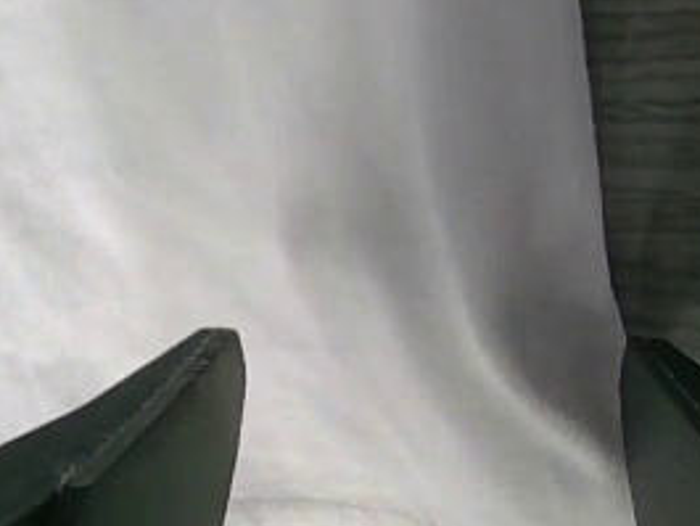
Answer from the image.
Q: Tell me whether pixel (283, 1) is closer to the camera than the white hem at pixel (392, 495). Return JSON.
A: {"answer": true}
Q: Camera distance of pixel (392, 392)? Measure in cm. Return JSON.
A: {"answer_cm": 17.6}
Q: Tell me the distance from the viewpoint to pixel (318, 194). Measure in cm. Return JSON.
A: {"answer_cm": 16.6}
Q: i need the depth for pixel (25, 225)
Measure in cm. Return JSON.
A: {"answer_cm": 20.0}
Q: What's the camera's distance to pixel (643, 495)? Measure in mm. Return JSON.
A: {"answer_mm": 127}
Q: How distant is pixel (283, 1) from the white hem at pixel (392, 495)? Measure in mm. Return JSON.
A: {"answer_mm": 91}
